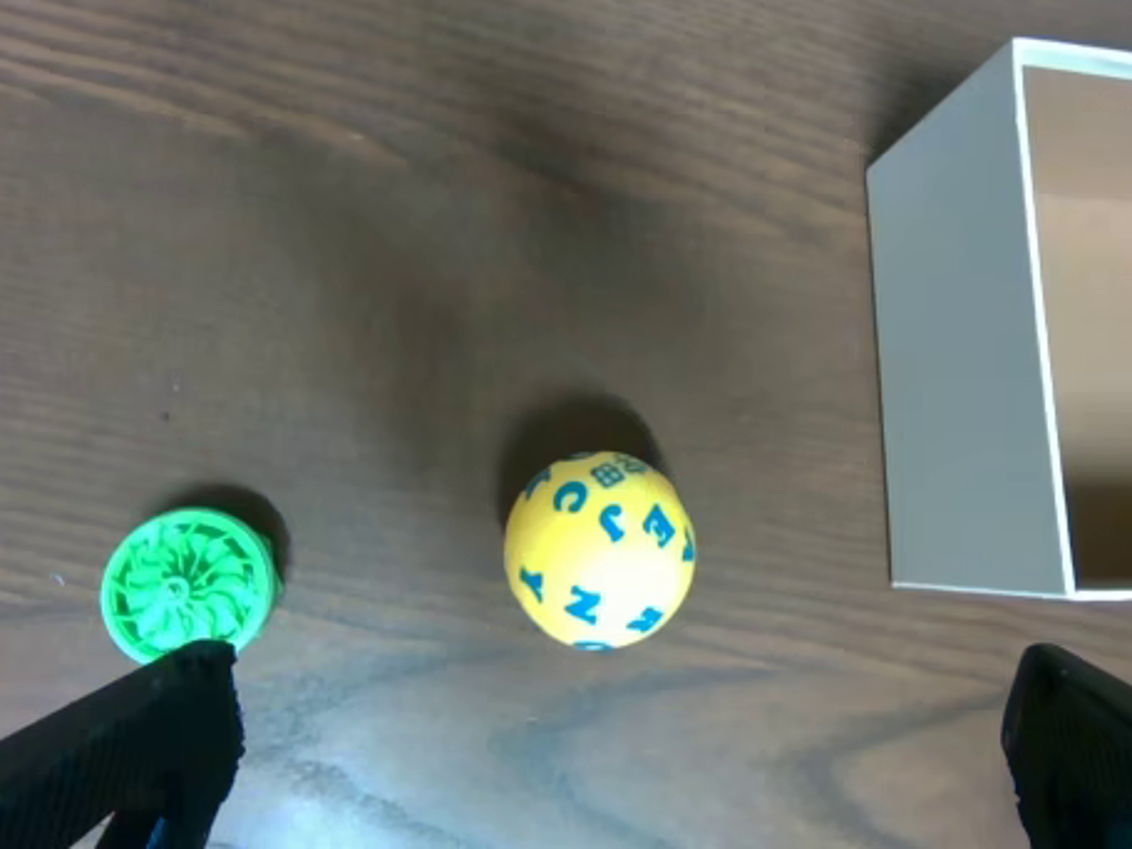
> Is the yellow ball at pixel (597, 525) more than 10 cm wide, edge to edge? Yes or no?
No
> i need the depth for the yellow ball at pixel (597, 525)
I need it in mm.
~252 mm
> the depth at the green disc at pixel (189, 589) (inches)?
~10.1 in
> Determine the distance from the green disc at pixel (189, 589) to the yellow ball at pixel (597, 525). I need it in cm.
~13.2 cm
